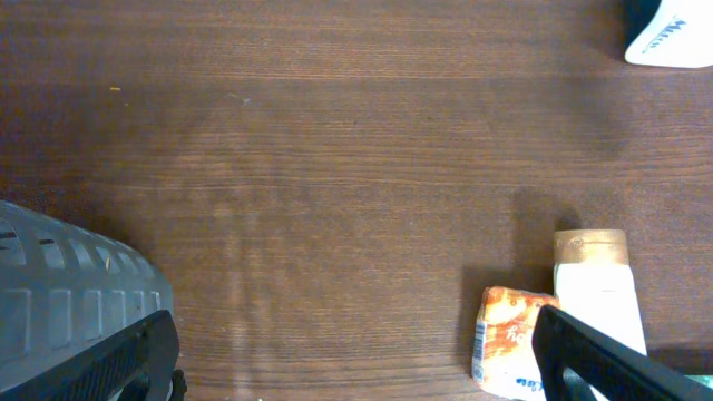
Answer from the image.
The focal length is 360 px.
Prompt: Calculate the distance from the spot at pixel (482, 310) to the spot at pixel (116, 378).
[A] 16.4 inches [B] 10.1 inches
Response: [B]

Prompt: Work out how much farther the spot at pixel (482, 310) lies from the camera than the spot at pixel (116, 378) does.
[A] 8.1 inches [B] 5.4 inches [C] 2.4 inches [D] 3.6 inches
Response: [A]

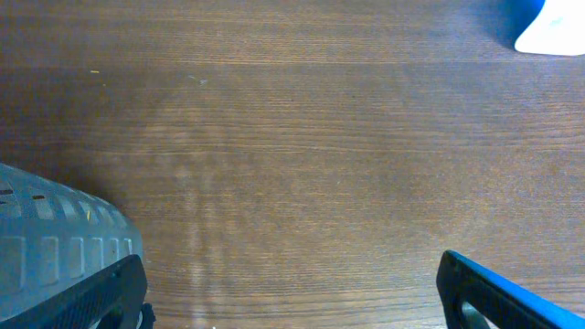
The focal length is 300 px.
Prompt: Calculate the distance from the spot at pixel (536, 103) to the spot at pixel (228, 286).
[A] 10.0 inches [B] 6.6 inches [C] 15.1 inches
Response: [C]

